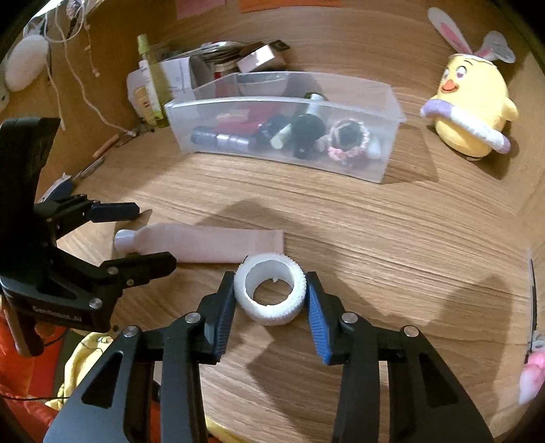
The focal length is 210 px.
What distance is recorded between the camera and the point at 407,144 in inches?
9.16

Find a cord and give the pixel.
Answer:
(97, 111)

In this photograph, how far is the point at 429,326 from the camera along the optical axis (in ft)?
0.313

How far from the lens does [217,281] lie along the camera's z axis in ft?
0.451

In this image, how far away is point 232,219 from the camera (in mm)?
174

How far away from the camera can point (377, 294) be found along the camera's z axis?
118 mm

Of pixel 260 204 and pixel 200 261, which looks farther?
pixel 260 204

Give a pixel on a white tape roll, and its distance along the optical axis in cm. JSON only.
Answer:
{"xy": [270, 293], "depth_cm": 12.9}

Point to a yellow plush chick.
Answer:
(472, 112)

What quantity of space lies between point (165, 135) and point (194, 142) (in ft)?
0.472

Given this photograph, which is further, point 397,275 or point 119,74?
point 119,74

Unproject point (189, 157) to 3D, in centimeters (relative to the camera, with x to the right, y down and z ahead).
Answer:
(-10.5, -9.1, 25.5)

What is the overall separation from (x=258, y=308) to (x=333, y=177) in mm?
149

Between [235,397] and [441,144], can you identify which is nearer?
[235,397]

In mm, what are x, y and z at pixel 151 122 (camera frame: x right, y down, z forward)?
(-258, -229, 368)

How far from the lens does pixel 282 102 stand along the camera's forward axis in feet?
0.520

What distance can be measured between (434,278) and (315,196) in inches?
4.81

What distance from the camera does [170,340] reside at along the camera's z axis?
6.1cm

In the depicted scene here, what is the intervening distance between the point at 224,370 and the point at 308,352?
50 mm

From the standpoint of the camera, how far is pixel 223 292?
0.096m
